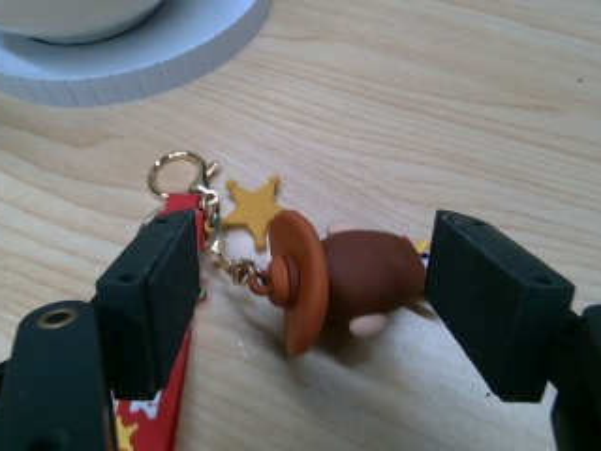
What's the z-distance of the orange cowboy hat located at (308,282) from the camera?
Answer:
Approximately 10.2cm
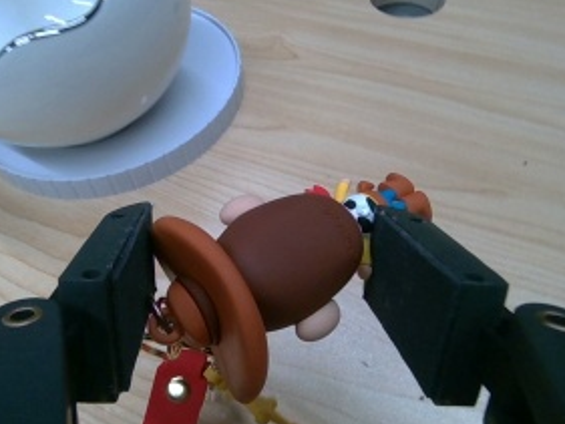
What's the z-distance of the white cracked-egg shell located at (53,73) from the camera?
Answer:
Approximately 15.9cm
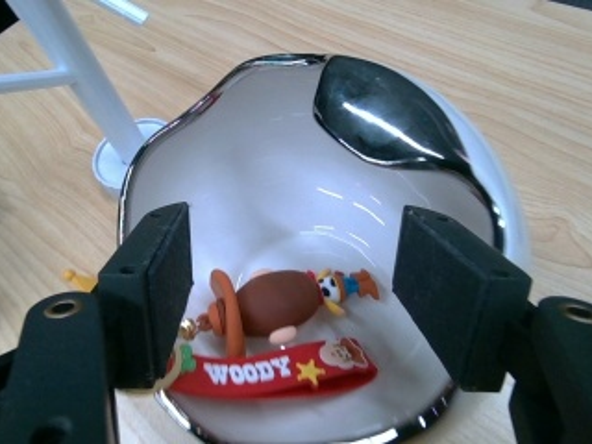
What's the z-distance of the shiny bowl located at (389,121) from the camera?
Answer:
Approximately 9.9cm
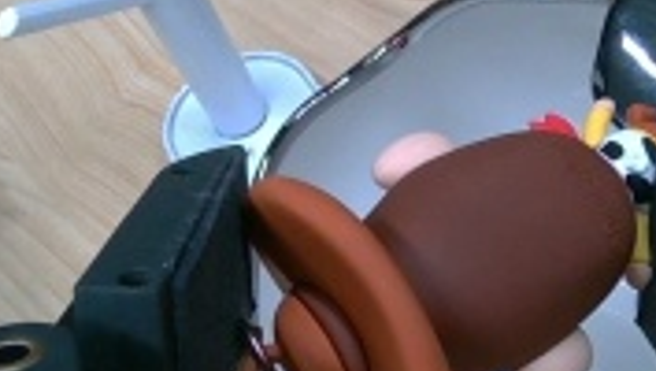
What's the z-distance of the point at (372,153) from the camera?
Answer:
Approximately 19.0cm
